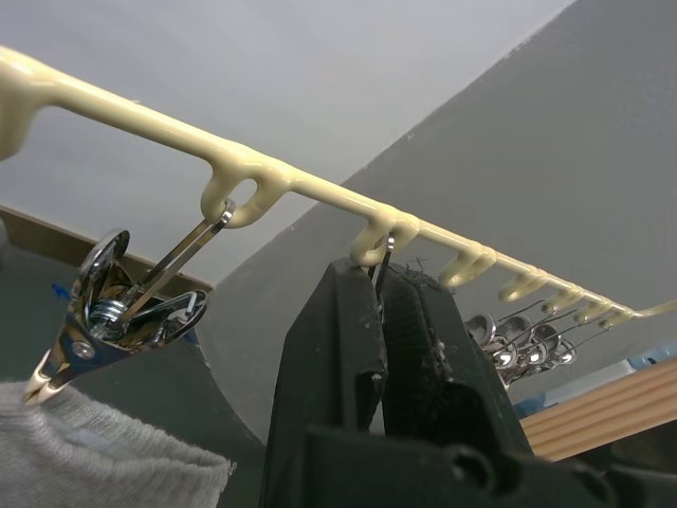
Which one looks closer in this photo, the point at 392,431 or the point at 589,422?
the point at 392,431

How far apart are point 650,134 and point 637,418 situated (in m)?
0.455

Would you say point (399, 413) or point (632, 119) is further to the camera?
point (632, 119)

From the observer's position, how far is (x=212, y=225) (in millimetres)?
102

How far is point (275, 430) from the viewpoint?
63mm

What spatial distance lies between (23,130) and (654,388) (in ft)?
1.469

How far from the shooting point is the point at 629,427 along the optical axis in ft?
1.194

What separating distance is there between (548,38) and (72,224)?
0.953 meters

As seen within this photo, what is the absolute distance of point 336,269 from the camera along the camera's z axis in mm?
86

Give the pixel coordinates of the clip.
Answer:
(111, 307)

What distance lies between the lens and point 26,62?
0.061 m

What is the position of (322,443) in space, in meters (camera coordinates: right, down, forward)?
(-0.002, 0.023, 0.051)

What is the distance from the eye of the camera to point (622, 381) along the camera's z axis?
366 mm

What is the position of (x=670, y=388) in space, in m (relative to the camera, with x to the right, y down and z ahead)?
(0.277, 0.113, 0.341)

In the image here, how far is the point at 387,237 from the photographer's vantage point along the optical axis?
97mm

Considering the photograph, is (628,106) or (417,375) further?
(628,106)

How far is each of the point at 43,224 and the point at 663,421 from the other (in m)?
0.930

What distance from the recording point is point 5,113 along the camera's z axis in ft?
0.208
